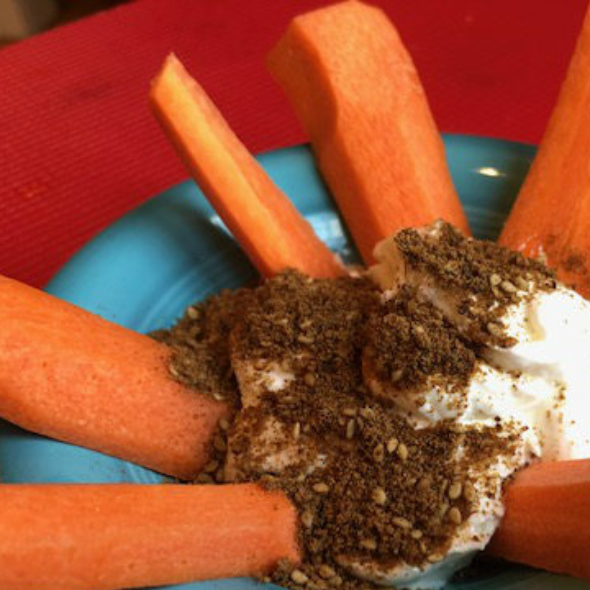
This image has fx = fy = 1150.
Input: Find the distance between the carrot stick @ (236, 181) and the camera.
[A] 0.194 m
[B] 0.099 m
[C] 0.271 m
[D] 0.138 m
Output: C
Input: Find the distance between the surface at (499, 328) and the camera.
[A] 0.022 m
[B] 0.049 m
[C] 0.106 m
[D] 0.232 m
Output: D
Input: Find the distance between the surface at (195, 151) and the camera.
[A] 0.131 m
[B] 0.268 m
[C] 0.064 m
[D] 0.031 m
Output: B
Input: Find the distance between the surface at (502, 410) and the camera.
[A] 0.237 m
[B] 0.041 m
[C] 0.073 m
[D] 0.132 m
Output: A
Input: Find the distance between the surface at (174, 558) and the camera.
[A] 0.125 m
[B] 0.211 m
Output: B
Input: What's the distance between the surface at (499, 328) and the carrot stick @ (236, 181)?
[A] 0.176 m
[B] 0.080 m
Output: B
